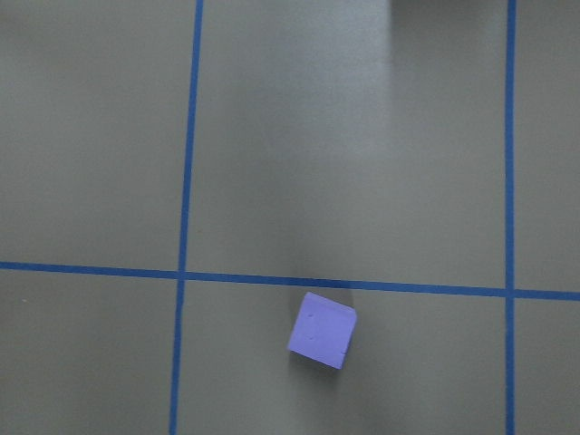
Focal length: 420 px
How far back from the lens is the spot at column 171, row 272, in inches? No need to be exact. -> around 21 inches
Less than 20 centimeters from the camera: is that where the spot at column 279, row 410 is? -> nope
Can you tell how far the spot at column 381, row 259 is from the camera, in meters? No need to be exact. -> around 0.51 meters
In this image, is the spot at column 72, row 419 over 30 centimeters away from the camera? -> yep
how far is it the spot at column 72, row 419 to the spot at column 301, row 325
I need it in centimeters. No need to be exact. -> around 33 centimeters
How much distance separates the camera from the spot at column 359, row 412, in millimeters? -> around 502 millimeters
